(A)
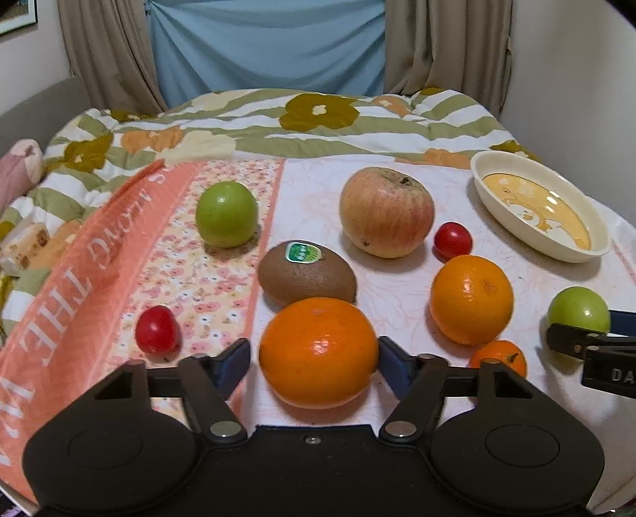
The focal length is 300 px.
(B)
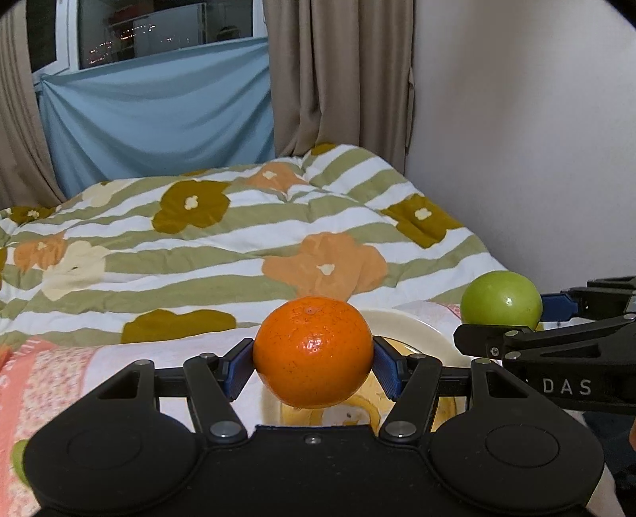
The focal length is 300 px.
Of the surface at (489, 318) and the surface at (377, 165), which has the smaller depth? surface at (489, 318)
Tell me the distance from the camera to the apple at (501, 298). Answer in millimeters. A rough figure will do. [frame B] 143
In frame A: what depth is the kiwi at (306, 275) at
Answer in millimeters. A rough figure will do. 175
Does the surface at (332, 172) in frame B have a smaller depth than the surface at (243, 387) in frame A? no
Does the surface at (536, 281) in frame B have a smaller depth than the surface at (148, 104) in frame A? yes
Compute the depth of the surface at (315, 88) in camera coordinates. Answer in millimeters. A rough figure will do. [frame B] 959
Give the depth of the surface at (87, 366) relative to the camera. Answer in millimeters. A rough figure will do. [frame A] 160
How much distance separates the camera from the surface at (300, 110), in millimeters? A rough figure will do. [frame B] 1027
